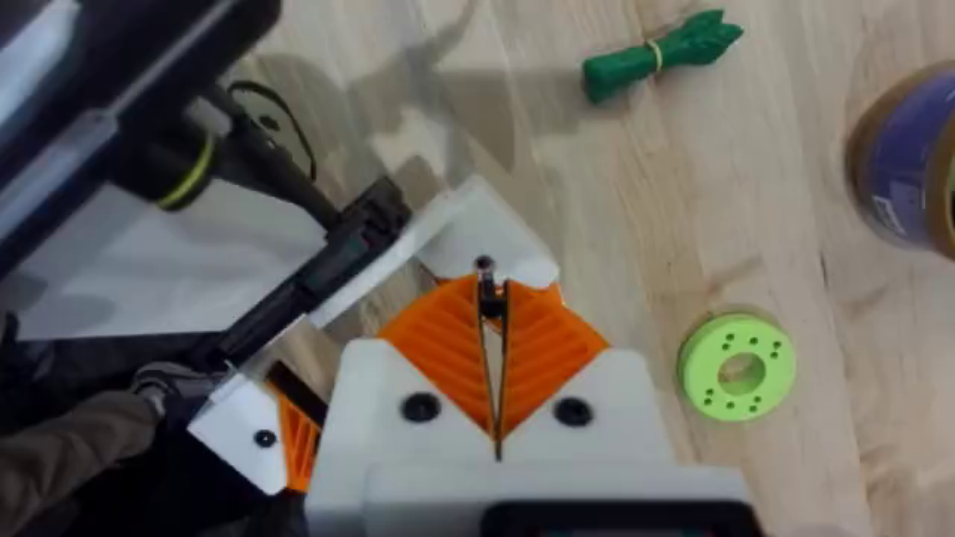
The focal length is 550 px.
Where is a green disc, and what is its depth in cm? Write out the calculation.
Pixel: (737, 355)
Opposite edges: (679, 367), (794, 367)
Size in the image = 794 - 679 = 115 px
True size ≈ 8.9 cm
Distance from the camera = focal length · true size / size in the image = 550 · 8.9 / 115 = 42.6 cm
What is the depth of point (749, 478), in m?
0.479
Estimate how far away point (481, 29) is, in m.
0.365
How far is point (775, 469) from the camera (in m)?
0.476
